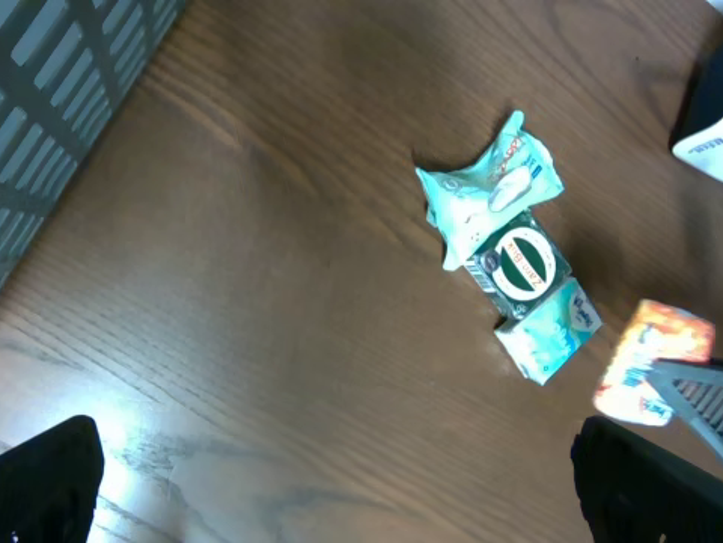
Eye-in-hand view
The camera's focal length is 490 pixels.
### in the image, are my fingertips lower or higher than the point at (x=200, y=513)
higher

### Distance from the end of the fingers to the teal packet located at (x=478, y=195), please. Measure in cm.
29.0 cm

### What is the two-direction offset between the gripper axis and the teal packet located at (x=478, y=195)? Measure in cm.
10.3 cm to the right / 3.2 cm down

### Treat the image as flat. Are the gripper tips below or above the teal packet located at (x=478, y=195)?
below

